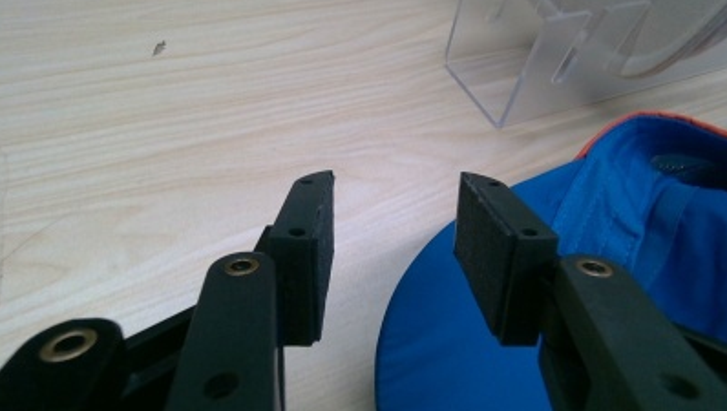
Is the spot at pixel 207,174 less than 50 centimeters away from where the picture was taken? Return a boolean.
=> True
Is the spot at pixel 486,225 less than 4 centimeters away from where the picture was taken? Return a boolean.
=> False
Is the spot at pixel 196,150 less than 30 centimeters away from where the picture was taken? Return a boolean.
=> True
